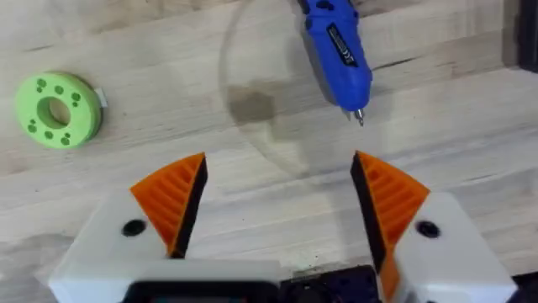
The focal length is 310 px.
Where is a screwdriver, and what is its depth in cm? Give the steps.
Position in the image: (331, 22)
Edges: (321, 65), (363, 53)
Apparent span = sqrt((363 - 321)^2 + (65 - 53)^2) = 44 px
True span ≈ 4.4 cm
Distance = focal length * true span / apparent span = 310 * 4.4 / 44 = 31.0 cm
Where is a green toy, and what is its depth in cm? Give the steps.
Position in the image: (49, 87)
Edges: (58, 72), (58, 147)
Apparent span = 147 - 72 = 75 px
True span ≈ 8.8 cm
Distance = focal length * true span / apparent span = 310 * 8.8 / 75 = 36.4 cm
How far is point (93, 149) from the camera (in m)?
0.388
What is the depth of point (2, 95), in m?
0.365
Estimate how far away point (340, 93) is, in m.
0.331
